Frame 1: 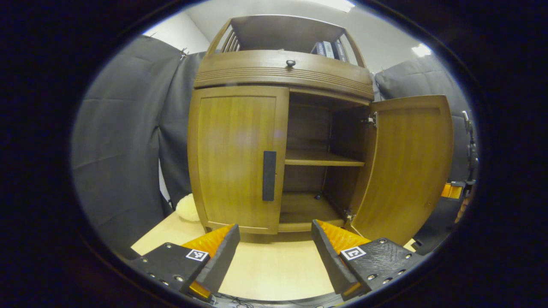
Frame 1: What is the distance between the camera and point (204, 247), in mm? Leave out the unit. 72
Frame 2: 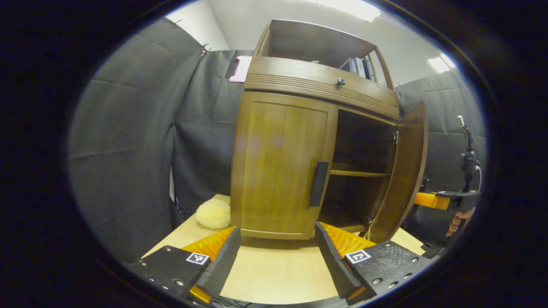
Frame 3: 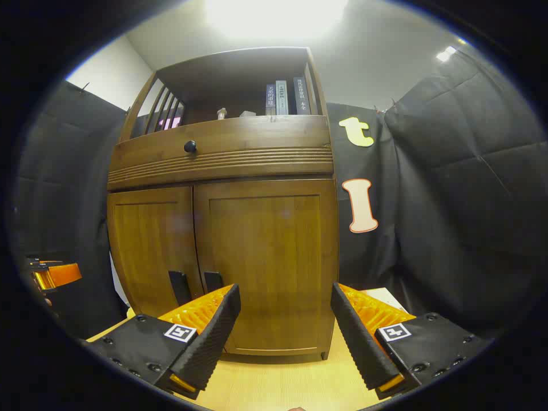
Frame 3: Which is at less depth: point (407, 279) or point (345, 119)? point (407, 279)
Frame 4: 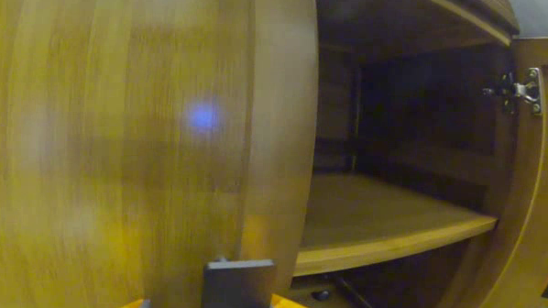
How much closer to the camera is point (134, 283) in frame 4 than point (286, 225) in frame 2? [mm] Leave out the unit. 195
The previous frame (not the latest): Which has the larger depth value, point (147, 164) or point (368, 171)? point (368, 171)
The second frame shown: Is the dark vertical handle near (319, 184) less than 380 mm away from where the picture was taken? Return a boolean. True
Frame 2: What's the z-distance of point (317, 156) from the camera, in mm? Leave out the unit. 279
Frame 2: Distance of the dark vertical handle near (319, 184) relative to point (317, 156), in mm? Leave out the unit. 67
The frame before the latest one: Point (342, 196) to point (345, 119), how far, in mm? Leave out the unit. 527
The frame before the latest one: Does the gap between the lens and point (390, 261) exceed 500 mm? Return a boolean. True
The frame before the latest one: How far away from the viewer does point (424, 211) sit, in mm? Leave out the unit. 724
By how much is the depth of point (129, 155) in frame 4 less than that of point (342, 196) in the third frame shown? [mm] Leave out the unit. 679
